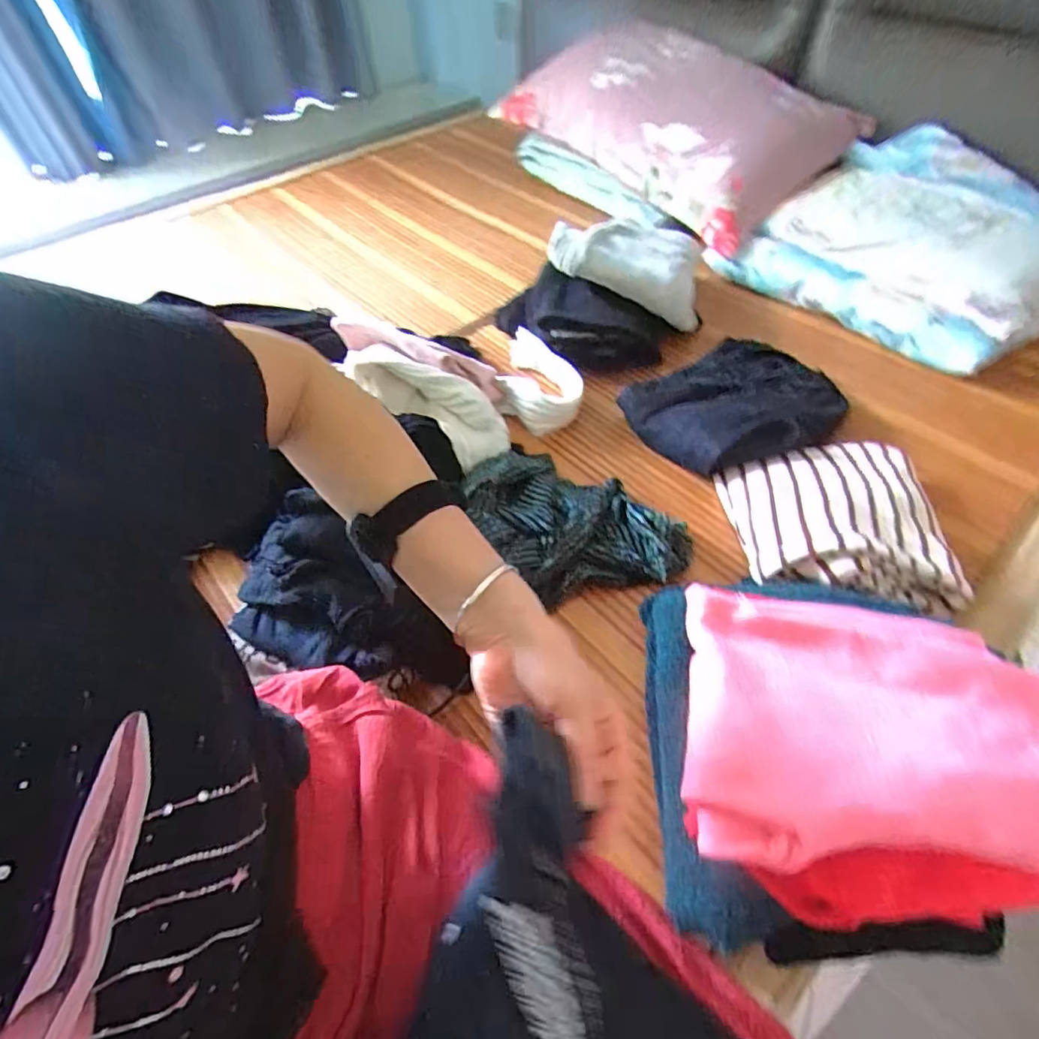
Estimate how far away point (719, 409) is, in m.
0.742
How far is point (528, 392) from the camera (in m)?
0.806
